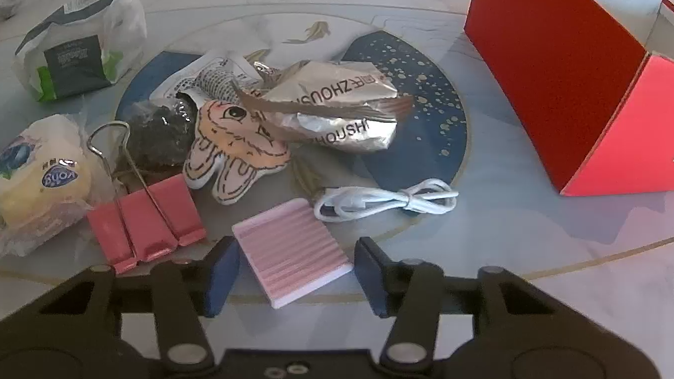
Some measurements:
(1) Where, left or right, would the pink binder clip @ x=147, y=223 be in a left-right mirrored copy of the picture? Return JSON.
Solution: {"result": "right"}
(2) If I crop a thin strip at a time from the right side, which of the foil packet @ x=344, y=106 or the pink binder clip stays in the picture longer? Return JSON.
Solution: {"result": "the pink binder clip"}
(3) Zoomed in at the top of this image and scrolling down, which of the pink binder clip or the foil packet @ x=344, y=106 comes into view first? Return JSON.
Solution: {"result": "the foil packet"}
